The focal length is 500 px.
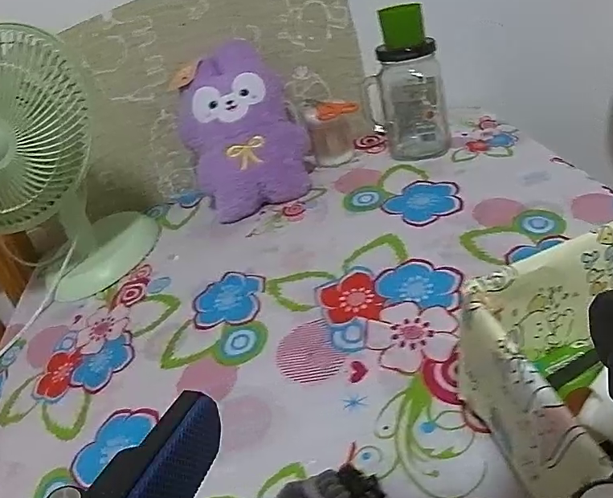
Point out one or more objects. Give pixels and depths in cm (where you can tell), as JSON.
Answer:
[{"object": "green fan", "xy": [2, 144], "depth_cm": 40.5}, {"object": "glass jar", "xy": [414, 102]}, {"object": "flowered tablecloth", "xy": [286, 272], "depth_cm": 46.7}, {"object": "yellow cartoon-print box", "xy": [511, 382], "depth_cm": 18.8}, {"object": "purple plush toy", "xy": [244, 132], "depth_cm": 56.0}]

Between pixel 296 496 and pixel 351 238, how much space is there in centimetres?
28.7

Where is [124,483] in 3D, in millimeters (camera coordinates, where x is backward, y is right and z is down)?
(-83, -37, 43)

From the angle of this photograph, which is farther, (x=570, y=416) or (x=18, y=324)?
(x=18, y=324)

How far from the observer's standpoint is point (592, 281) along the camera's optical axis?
238 mm

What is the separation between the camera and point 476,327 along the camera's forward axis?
21.6 cm

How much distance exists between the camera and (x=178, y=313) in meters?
0.463

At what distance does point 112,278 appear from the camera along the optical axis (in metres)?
0.553

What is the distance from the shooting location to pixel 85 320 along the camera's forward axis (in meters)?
0.505

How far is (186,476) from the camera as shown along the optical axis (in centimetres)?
9.8

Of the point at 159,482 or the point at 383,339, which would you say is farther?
the point at 383,339

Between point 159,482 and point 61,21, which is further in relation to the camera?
point 61,21

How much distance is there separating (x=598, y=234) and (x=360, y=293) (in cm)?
21.4

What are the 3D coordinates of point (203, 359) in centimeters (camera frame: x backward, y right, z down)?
(-39.7, -8.7, 8.9)

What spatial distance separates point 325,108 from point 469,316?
429 mm

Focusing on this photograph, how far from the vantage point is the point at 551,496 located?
0.175m

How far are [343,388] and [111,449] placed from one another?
0.188 metres

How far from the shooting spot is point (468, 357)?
0.786ft
